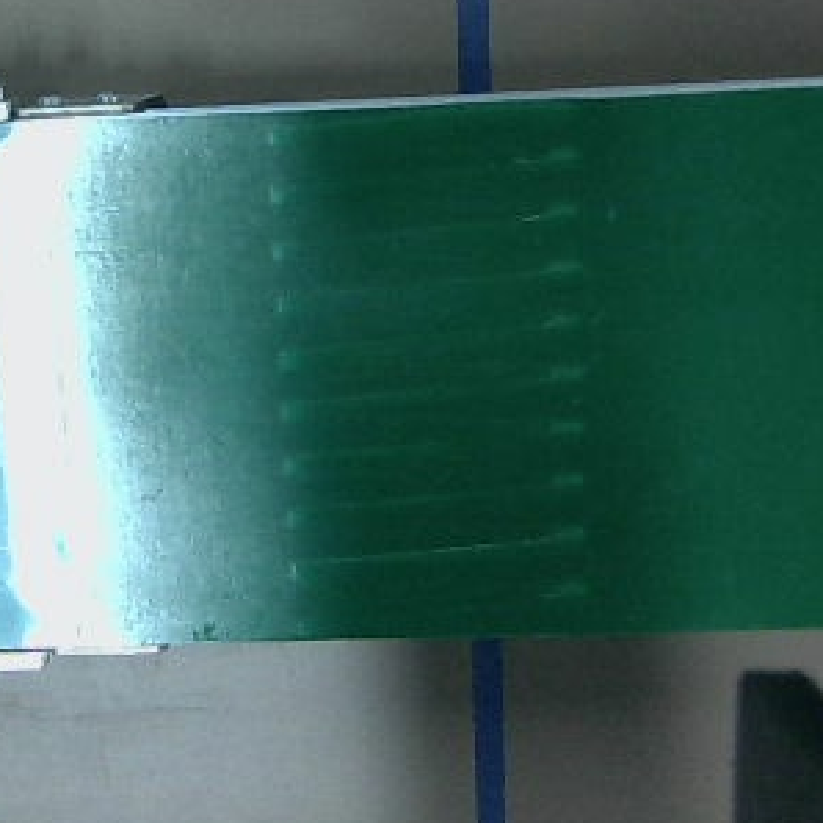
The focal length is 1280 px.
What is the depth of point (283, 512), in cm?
35.6
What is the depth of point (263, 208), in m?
0.348
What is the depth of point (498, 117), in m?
0.342
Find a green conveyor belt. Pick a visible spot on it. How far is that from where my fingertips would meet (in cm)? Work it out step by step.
Where the fingertips would meet: pixel (335, 709), depth: about 16.0 cm
Green conveyor belt: pixel (680, 357), depth: about 34.8 cm
Forward = object depth - fingertip depth = 34.8 - 16.0 = 18.8 cm
Right of the fingertips: about 10.8 cm
Down from the fingertips: about -2.7 cm
Distance = sqrt(forward^2 + right^2 + down^2) = sqrt(18.8^2 + 10.8^2 + (-2.7)^2) = 21.8 cm
